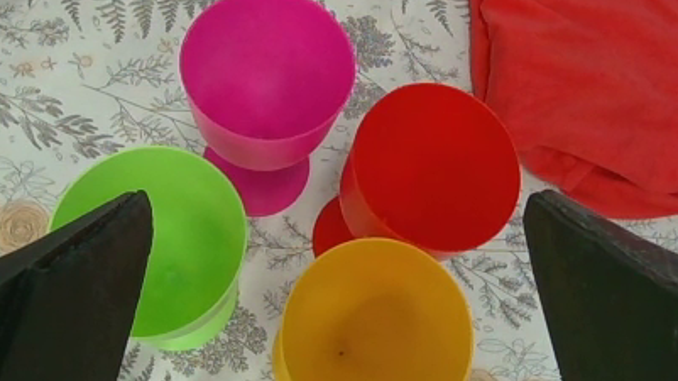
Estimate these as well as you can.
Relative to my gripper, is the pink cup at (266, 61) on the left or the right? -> left
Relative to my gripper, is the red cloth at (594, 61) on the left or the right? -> right
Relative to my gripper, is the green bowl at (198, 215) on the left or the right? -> left
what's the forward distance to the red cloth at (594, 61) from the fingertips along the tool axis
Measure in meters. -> 0.275
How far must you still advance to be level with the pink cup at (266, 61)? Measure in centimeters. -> 18.8
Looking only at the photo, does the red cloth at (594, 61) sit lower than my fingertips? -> Nope
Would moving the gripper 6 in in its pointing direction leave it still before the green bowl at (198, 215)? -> Nope
